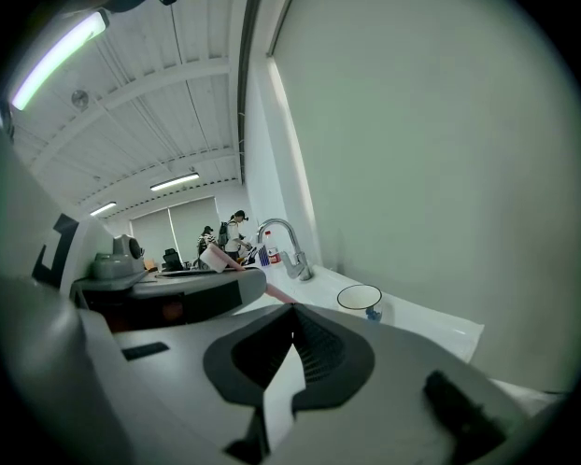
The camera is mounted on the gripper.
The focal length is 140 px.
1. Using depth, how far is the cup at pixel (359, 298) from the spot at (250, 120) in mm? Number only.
1812
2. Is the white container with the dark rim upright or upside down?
It is upright, with its open top facing up.
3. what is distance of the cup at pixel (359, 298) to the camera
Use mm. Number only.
233
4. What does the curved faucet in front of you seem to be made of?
It seems to be made of shiny, chrome-like metal.
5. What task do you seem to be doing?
Working at a sink, possibly washing up.
